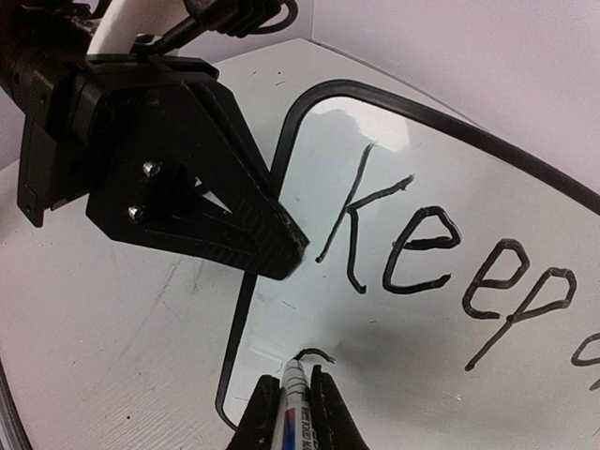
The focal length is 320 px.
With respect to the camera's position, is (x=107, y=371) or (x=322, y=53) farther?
(x=322, y=53)

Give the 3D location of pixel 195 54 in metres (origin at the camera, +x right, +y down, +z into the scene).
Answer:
(-0.187, -0.331, 0.542)

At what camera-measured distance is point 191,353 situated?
238 millimetres

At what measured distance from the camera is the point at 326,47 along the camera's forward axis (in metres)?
0.685

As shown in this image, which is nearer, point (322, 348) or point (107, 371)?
point (322, 348)

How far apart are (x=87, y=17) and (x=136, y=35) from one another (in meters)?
0.037

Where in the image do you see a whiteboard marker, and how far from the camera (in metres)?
(296, 380), 0.091 metres

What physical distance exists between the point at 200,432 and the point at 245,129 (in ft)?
0.694

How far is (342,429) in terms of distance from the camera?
0.065 metres

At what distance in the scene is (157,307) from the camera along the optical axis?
26.1cm

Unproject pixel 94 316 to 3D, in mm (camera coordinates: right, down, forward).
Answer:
(-181, 81, 249)

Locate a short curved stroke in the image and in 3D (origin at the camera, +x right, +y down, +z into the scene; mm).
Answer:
(313,351), at (9, 53, 132)

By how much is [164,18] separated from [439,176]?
110mm

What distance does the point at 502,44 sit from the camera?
0.390 m

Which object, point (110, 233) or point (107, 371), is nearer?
point (110, 233)

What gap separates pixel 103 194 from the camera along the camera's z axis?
110mm

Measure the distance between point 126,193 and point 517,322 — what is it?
0.148 meters

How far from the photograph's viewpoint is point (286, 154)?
10.9 cm

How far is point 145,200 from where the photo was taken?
0.365 feet
